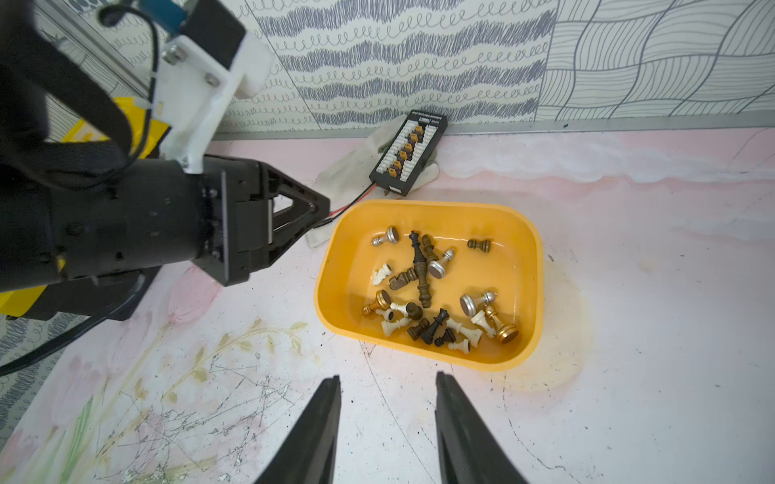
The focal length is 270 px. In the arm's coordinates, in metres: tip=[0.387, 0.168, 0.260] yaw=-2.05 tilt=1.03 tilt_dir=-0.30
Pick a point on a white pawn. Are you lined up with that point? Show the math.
White pawn: at (472, 333)
Where the gripper would land if lowered straight down: (444, 406)
Gap right in the image ≈ 0.039 m
Gap up in the image ≈ 0.065 m
Image right, in the arm's axes = (cos(yaw), sin(yaw)) = (cos(-2.05), sin(-2.05)) = (-0.461, -0.887)
Image up, in the arm's axes = (-sin(yaw), cos(yaw)) = (0.887, -0.461)
Move = gap right × image right + gap up × image up = 0.039 × (-0.461, -0.887) + 0.065 × (0.887, -0.461) = (0.040, -0.065) m
New position = tip + move = (0.387, 0.168) + (0.040, -0.065) = (0.427, 0.103) m
Distance to move = √(0.040² + (-0.065)²) = 0.076 m
Lined up (within 0.02 m)? 0.076 ≥ 0.02, so no
